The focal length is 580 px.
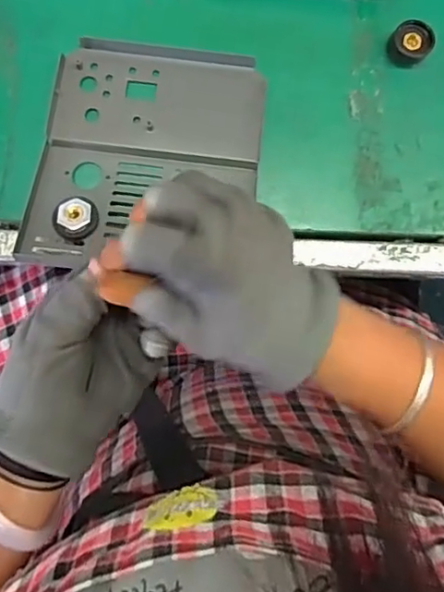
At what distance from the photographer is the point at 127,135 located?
41.2 cm

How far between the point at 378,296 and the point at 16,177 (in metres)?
0.404

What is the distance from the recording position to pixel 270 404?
44.3cm

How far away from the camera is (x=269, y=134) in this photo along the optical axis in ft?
1.376

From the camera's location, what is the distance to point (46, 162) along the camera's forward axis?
409mm

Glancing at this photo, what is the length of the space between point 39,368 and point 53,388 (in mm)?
12

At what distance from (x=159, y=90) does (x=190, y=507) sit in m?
0.274

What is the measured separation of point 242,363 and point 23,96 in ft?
0.881

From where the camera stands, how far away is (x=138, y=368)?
345 mm

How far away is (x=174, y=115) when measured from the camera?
16.22 inches

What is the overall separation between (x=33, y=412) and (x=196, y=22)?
0.994ft

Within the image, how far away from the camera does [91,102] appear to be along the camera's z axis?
0.411 m

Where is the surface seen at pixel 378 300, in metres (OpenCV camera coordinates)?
(0.166, -0.003, 0.642)

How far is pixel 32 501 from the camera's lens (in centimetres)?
33.1

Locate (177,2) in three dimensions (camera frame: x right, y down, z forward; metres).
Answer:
(-0.036, -0.235, 0.421)

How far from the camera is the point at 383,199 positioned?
0.425 metres

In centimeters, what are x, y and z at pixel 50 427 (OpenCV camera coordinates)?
(-8.6, 6.0, 31.2)
